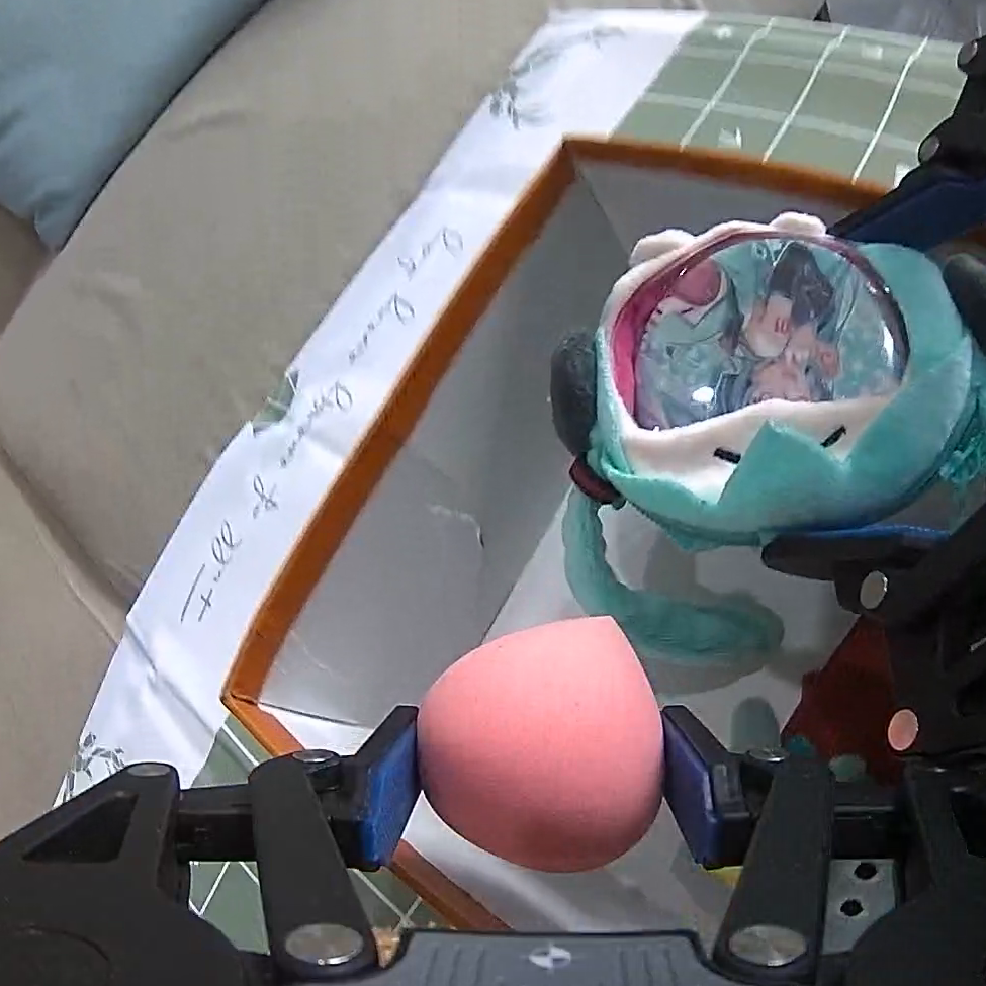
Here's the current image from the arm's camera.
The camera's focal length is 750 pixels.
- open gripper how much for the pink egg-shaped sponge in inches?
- 1.7 inches.
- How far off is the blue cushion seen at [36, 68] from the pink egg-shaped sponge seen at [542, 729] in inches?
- 37.1 inches.
